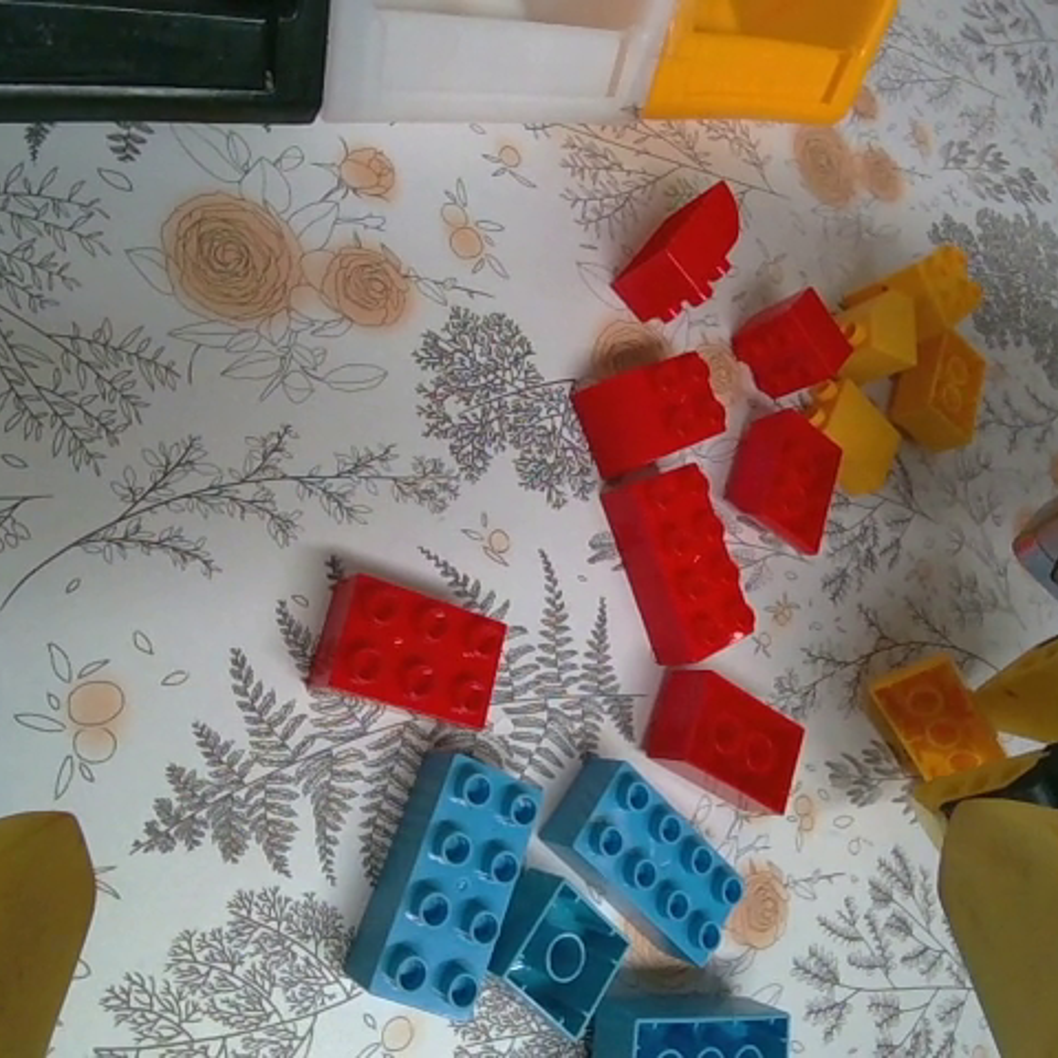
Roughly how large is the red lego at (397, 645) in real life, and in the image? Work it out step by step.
Actual span ~ 5.0 cm
Opposite edges: (325, 628), (496, 670)
Apparent span = sqrt((496 - 325)**2 + (670 - 628)**2) = 176 px
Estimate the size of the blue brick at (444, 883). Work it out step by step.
Actual span ~ 6.1 cm
Opposite edges: (404, 1002), (484, 766)
Apparent span = sqrt((484 - 404)**2 + (1002 - 766)**2) = 249 px
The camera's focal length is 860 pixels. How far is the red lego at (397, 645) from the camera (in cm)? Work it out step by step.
Depth = focal length * actual span / apparent span = 860 * 5.0 / 176 = 24.4 cm
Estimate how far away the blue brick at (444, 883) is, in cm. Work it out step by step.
Depth = focal length * actual span / apparent span = 860 * 6.1 / 249 = 21.1 cm
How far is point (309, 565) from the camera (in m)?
0.245
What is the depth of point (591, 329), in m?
0.312
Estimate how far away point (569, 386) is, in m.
0.302
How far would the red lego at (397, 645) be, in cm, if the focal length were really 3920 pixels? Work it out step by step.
Depth = focal length * actual span / apparent span = 3920 * 5.0 / 176 = 111.4 cm
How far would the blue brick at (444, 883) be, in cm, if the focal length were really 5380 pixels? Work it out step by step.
Depth = focal length * actual span / apparent span = 5380 * 6.1 / 249 = 131.8 cm
